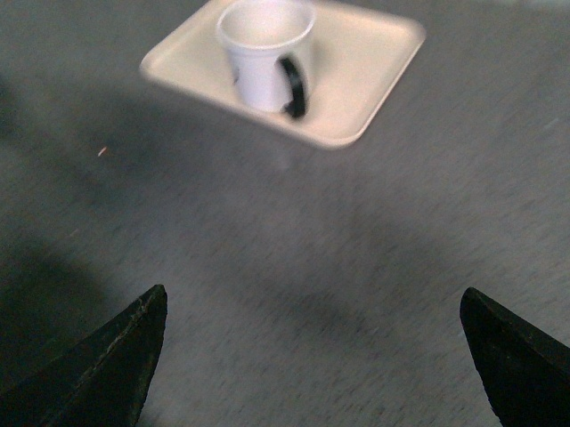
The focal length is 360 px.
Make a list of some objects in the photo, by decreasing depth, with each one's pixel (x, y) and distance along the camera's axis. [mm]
1. beige tray: [361, 53], 421 mm
2. white mug: [246, 50], 312 mm

